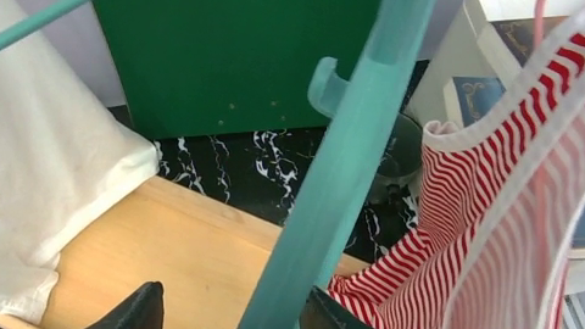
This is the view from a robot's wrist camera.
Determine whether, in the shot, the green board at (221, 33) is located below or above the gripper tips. Above.
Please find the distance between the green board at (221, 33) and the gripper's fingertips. 40.9 cm.
